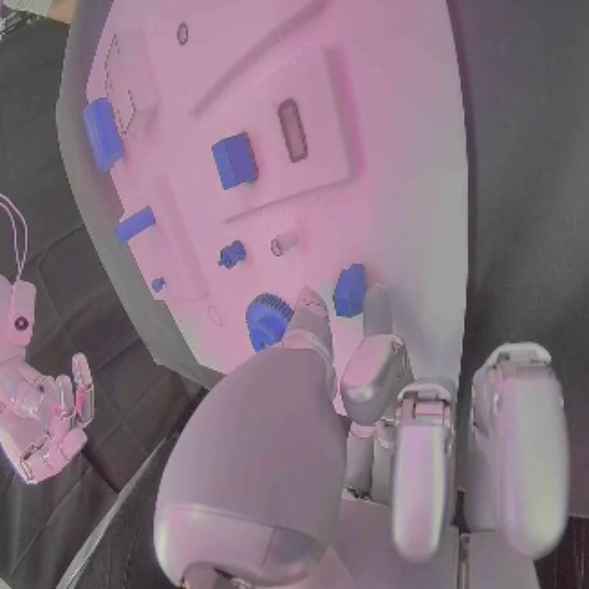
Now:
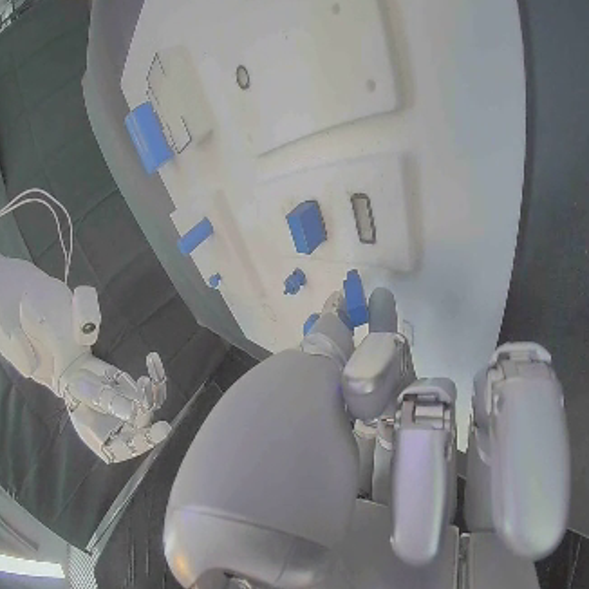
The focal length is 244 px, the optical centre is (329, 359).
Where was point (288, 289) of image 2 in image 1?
[223, 261]
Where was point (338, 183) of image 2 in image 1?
[265, 99]
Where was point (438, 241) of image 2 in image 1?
[375, 132]
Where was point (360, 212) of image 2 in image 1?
[288, 125]
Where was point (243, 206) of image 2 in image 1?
[181, 182]
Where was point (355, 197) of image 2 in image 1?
[282, 108]
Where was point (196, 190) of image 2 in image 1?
[142, 183]
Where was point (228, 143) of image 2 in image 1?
[169, 113]
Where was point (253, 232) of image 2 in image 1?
[192, 210]
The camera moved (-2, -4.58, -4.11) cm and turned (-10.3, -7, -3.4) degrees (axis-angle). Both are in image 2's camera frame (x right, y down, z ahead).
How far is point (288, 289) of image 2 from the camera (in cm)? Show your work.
In image 1: (223, 261)
Lens distortion: too large to triangulate
Depth by eye ~ 20.3 cm
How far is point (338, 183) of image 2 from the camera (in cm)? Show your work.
In image 1: (265, 99)
Lens distortion: too large to triangulate
Depth by eye ~ 11.9 cm
